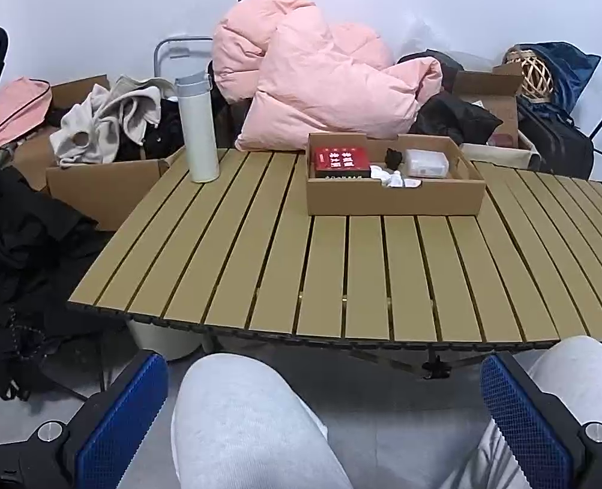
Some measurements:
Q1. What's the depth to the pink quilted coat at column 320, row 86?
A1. 73.0 centimeters

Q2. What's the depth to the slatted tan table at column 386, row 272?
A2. 50.5 centimeters

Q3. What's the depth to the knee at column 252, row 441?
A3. 25.9 centimeters

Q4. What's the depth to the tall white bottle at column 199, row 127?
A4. 65.3 centimeters

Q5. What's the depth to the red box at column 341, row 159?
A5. 70.0 centimeters

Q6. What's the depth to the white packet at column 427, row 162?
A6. 68.7 centimeters

